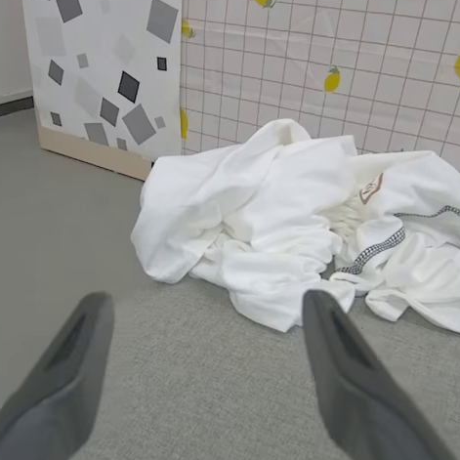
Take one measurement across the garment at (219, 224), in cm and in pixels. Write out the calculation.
Actual size ~ 14.7 cm
Opposite edges: (136, 224), (328, 225)
Size in pixels = sqrt((328 - 136)**2 + (225 - 224)**2) = 192 px
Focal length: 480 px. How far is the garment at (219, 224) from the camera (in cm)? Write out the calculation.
Distance from the camera = focal length * actual size / size in pixels = 480 * 14.7 / 192 = 36.8 cm
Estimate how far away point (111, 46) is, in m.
1.20
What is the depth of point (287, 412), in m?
0.27
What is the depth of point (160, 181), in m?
0.38
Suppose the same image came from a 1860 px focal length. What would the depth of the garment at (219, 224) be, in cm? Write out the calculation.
Distance from the camera = focal length * actual size / size in pixels = 1860 * 14.7 / 192 = 142.4 cm
